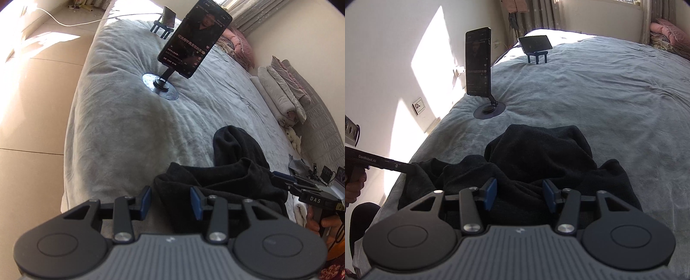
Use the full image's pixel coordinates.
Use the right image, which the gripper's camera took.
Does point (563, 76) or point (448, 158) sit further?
point (563, 76)

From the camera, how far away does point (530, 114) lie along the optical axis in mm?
358

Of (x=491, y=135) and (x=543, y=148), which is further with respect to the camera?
(x=491, y=135)

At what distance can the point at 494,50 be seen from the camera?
1.775 meters

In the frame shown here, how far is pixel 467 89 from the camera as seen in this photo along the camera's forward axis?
37.2cm

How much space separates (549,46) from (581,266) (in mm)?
741

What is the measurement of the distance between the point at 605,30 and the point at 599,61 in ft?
5.892

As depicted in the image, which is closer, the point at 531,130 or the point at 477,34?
the point at 531,130

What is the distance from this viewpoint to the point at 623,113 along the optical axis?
315 millimetres

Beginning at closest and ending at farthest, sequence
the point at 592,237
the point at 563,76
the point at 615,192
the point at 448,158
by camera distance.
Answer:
the point at 592,237 → the point at 615,192 → the point at 448,158 → the point at 563,76

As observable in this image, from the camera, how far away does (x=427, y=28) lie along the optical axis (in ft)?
2.529

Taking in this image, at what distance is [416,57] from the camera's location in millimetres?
780

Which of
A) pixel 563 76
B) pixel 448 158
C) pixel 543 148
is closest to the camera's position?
pixel 543 148

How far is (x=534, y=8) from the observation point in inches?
60.74

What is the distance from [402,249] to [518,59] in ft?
2.415

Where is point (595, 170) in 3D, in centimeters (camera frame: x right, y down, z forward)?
(10.1, 3.7, 19.3)

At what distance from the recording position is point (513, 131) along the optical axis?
23.2 cm

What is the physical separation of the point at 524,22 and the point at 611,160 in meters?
2.291

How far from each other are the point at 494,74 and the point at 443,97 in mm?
762

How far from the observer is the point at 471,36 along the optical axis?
0.987 ft

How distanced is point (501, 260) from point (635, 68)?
2.518 feet

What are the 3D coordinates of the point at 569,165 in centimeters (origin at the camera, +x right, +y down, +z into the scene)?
(6.4, 2.9, 19.7)

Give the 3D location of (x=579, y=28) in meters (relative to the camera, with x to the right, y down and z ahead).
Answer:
(0.829, -1.594, 1.697)
